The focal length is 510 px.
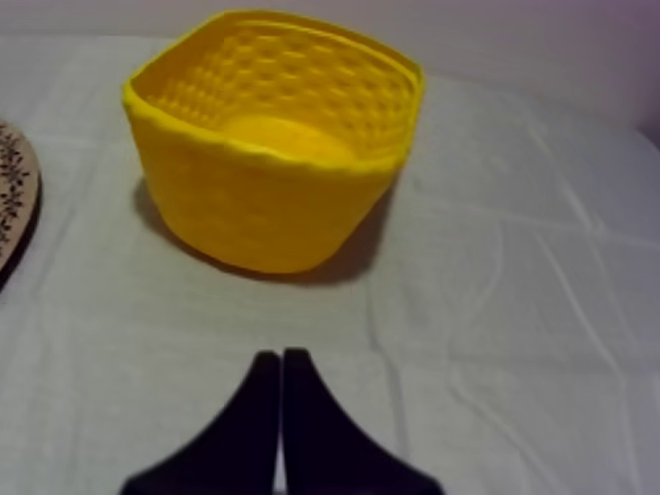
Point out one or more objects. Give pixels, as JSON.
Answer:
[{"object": "basket", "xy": [273, 144]}]

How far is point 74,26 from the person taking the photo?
0.532 metres

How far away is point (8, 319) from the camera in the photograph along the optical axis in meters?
0.268

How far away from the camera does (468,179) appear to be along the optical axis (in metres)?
0.474

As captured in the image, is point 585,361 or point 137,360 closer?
point 137,360

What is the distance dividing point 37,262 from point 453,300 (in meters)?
0.291

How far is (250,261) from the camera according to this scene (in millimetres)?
325

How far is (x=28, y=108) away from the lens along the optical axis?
41.7 centimetres

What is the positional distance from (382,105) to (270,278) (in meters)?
0.184

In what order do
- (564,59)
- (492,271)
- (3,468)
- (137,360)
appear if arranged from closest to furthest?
1. (3,468)
2. (137,360)
3. (492,271)
4. (564,59)

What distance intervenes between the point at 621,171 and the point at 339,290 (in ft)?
1.486

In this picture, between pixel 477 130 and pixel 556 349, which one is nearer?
pixel 556 349

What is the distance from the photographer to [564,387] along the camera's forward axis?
1.067 ft

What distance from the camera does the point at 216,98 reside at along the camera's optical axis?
0.424 meters

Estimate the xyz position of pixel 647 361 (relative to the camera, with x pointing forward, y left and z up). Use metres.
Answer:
(0.359, -0.265, -0.094)

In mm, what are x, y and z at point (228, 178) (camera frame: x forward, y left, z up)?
(269, 54, 37)

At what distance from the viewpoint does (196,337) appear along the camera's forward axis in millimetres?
294

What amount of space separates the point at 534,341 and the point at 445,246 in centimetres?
10.3
